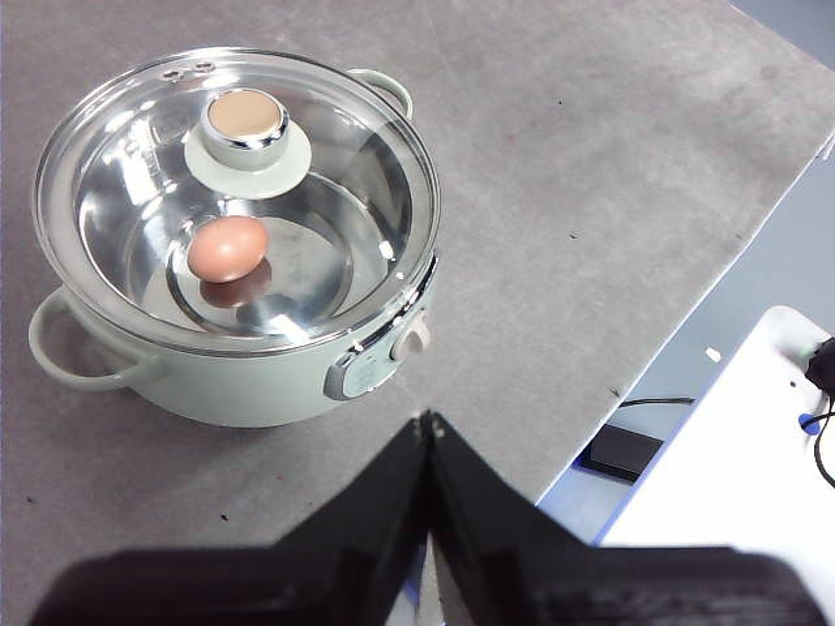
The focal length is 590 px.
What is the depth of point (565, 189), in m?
0.615
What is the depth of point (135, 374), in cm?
32.6
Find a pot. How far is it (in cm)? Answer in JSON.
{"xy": [249, 384], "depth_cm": 34.8}
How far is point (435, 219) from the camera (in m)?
0.399
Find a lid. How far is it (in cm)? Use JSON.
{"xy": [380, 171], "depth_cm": 44.8}
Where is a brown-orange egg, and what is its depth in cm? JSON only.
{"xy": [228, 249], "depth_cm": 37.8}
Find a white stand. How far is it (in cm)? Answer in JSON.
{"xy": [731, 484], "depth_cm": 47.7}
